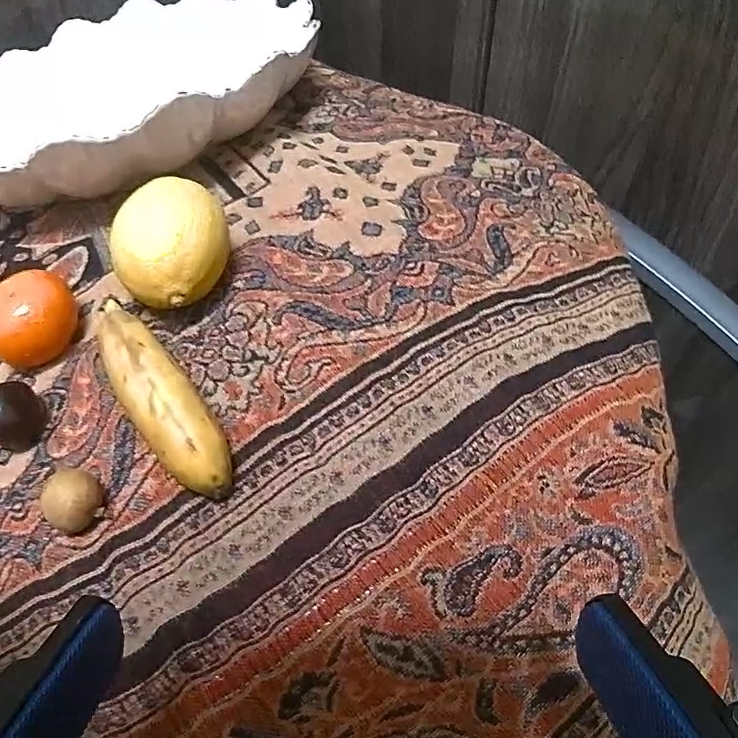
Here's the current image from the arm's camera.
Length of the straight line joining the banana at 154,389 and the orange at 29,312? 80 millimetres
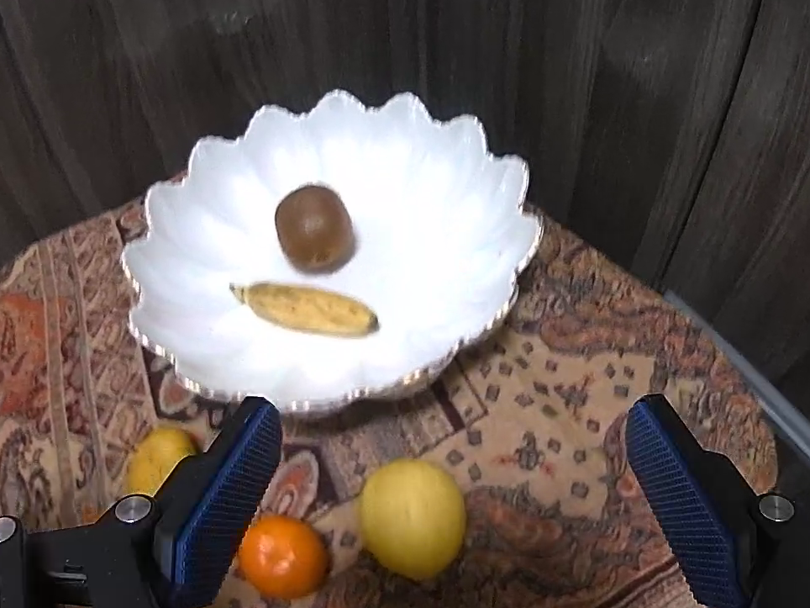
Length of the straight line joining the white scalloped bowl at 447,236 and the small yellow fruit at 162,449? 248 millimetres
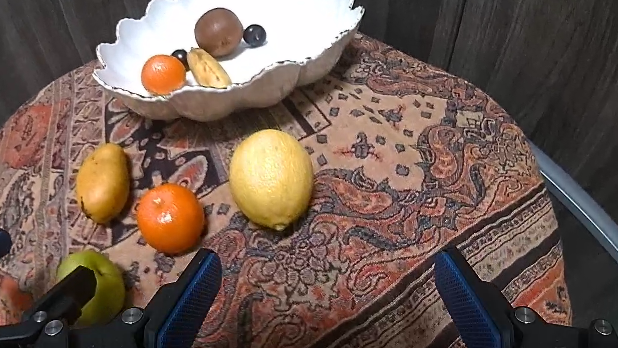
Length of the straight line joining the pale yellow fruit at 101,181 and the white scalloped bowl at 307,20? 284 millimetres
